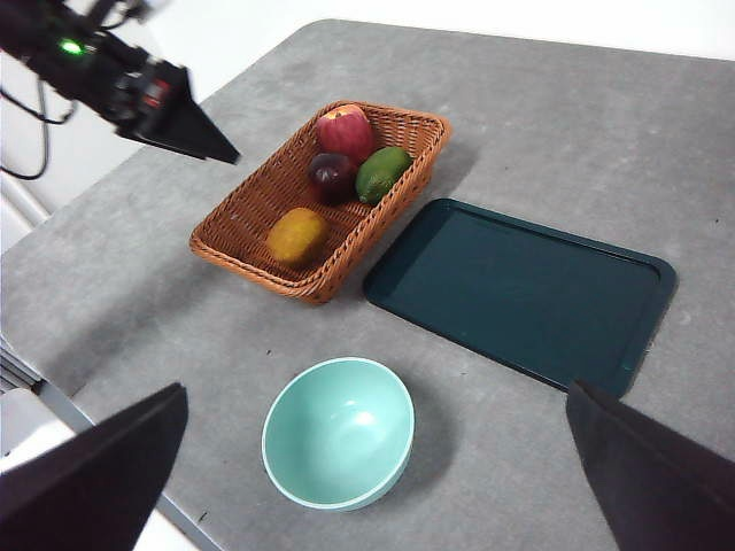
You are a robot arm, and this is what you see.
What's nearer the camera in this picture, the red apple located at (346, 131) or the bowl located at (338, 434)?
Pretty sure it's the bowl.
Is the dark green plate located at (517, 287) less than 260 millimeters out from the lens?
No
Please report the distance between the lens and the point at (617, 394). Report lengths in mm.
About 412 millimeters from the camera.
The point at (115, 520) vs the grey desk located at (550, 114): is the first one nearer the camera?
Yes
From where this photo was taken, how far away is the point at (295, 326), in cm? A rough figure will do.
Estimated at 53 centimeters.
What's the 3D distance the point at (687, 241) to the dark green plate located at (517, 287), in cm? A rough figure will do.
About 17 centimeters apart.
